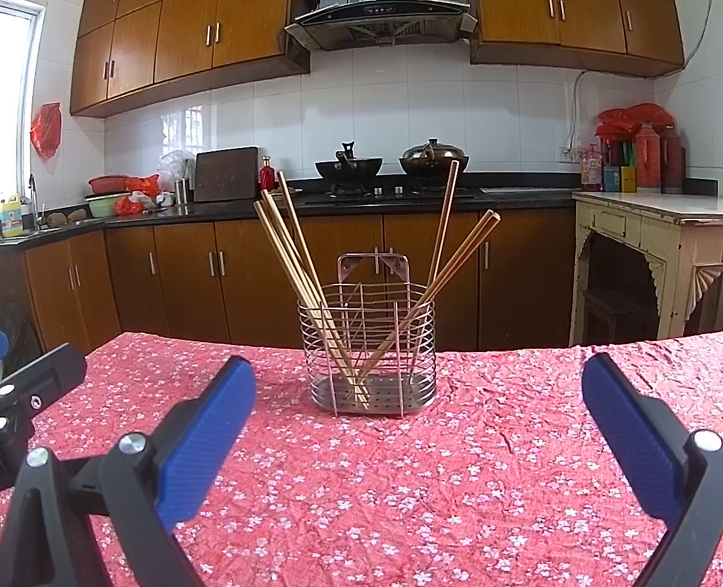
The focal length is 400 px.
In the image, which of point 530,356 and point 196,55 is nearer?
point 530,356

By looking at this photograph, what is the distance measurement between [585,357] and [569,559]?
349mm

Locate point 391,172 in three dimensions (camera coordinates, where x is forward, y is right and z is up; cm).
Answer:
(201.0, 14.8, 63.1)

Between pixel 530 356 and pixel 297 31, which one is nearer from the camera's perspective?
pixel 530 356

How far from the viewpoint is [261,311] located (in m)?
1.74

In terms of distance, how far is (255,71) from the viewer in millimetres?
1783

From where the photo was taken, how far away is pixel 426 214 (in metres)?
1.49

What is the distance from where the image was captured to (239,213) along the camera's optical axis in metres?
1.63

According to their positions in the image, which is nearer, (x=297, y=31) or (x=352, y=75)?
(x=297, y=31)

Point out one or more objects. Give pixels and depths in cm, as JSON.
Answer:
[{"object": "chopsticks", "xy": [293, 255], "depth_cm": 44.8}]

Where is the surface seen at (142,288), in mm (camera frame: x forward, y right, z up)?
(1839, -1145, -4)

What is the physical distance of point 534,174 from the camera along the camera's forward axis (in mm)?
1867

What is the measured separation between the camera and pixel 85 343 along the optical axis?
5.494ft

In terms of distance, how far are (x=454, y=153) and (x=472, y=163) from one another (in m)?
0.35

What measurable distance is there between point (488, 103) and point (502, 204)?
0.75 meters

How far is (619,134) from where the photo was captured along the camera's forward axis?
61.57 inches

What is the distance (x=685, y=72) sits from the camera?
123.4 centimetres

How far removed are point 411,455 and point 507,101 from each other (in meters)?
1.97
